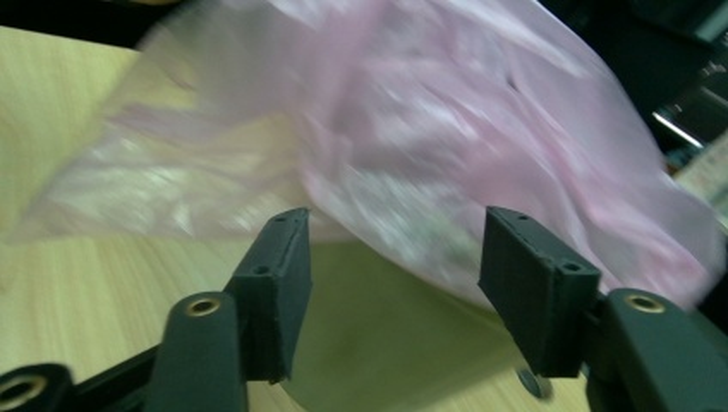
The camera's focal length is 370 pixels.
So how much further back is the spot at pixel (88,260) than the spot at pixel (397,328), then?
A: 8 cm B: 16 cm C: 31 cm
A
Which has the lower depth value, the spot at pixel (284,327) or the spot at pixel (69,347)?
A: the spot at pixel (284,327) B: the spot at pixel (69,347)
A
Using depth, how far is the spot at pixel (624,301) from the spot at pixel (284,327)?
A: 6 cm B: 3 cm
A
